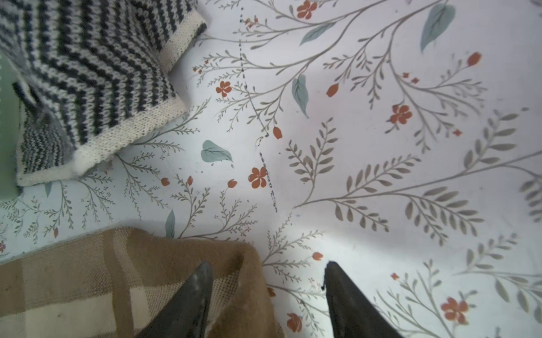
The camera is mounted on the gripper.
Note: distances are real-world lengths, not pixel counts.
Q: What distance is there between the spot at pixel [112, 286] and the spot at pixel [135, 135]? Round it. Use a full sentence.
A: Going straight from the spot at pixel [112, 286] to the spot at pixel [135, 135] covers 15 cm.
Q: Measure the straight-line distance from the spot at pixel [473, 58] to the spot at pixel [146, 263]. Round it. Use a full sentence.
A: In the real scene, the spot at pixel [473, 58] and the spot at pixel [146, 263] are separated by 28 cm, point to point.
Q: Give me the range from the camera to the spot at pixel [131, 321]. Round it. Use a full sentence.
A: As far as I can tell, the spot at pixel [131, 321] is 17 cm from the camera.
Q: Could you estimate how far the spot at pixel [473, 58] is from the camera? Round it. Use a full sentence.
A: The camera's distance to the spot at pixel [473, 58] comes out to 12 cm.
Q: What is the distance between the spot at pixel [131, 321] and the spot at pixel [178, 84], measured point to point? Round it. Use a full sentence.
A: In the real scene, the spot at pixel [131, 321] and the spot at pixel [178, 84] are separated by 21 cm, point to point.
